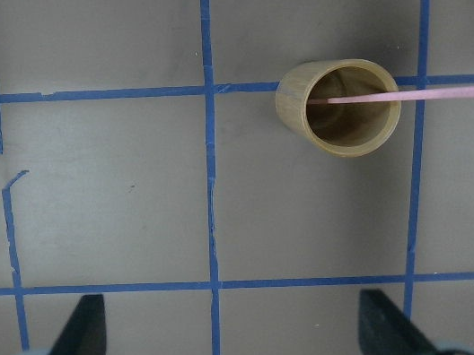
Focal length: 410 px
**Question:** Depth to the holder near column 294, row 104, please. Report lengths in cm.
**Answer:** About 38 cm

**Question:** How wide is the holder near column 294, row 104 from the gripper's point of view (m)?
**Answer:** About 0.08 m

